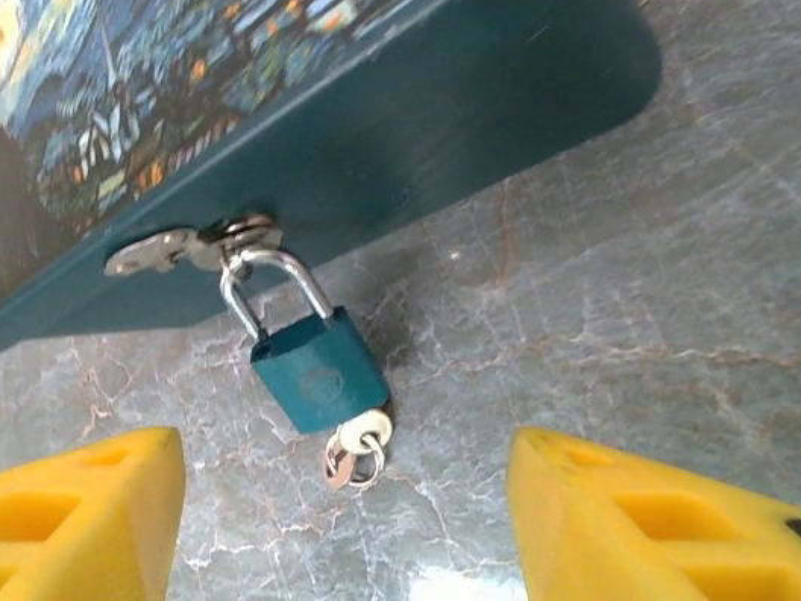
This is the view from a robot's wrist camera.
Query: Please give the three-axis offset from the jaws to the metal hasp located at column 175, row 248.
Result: 3.1 cm left / 2.3 cm up / 2.7 cm forward
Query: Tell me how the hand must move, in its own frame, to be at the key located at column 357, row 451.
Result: 0.3 cm right / 4.4 cm down / 4.3 cm forward
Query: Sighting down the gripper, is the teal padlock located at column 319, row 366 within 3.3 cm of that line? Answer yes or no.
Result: yes
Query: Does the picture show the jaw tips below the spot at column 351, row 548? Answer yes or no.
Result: no
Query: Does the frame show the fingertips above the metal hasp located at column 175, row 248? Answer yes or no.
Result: no
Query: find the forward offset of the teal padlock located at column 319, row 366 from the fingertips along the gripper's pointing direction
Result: 3.7 cm
